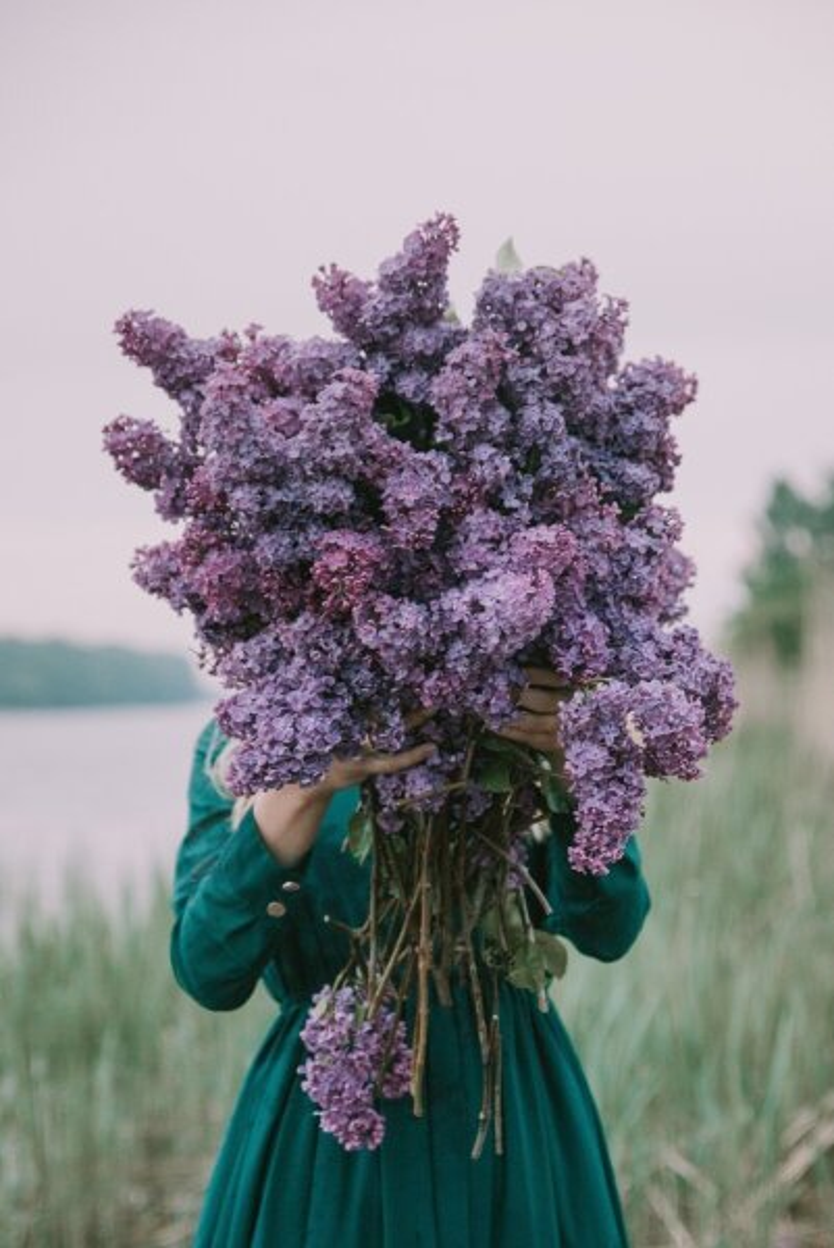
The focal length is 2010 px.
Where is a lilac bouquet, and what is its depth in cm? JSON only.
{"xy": [437, 595], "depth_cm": 166.7}
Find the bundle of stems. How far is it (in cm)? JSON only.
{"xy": [444, 926], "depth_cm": 182.9}
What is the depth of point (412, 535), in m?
1.635
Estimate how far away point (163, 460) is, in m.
1.736
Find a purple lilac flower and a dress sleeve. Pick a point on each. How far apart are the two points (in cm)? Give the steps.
Purple lilac flower: pixel (352, 1063), depth ~ 175.5 cm
Dress sleeve: pixel (227, 893), depth ~ 191.1 cm
Offset across the image ~ 17.8 cm
Depth offset = 191.1 - 175.5 = 15.6 cm
Straight-line distance = sqrt(offset across the image**2 + depth offset**2) = sqrt(17.8**2 + 15.6**2) = 23.7 cm
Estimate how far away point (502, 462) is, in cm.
165.3
